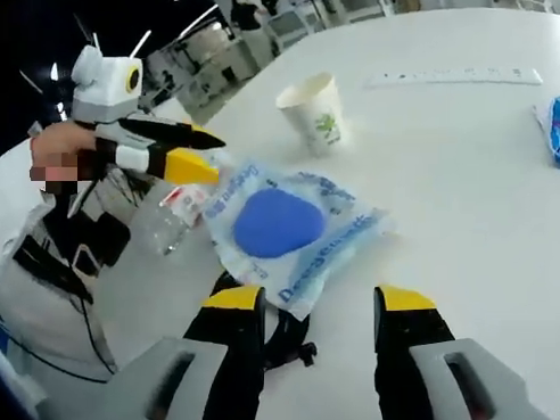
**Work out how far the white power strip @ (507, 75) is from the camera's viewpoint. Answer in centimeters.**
Approximately 24.9 centimeters

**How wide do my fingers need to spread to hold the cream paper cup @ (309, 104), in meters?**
Approximately 0.059 meters

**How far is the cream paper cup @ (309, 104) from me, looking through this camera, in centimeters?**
Approximately 23.5 centimeters

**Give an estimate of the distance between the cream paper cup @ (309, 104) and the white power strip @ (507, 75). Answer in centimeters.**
Approximately 30.7 centimeters

